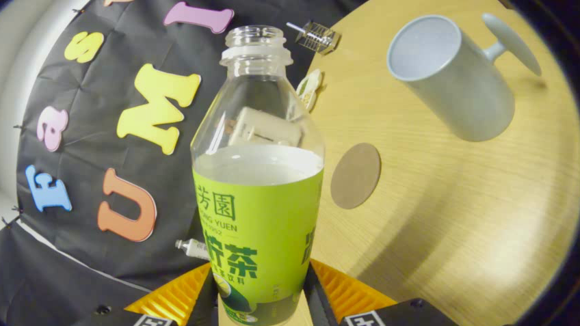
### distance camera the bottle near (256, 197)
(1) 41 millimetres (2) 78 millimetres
(2)

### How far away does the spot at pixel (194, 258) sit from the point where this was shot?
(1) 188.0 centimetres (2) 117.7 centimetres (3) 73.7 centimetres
(3)

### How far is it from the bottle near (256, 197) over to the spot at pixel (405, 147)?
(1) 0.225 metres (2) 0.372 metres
(1)

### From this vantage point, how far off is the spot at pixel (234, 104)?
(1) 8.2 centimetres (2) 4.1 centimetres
(1)

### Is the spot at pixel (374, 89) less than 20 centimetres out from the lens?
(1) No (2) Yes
(1)

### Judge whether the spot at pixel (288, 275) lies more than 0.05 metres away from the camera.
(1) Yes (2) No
(1)

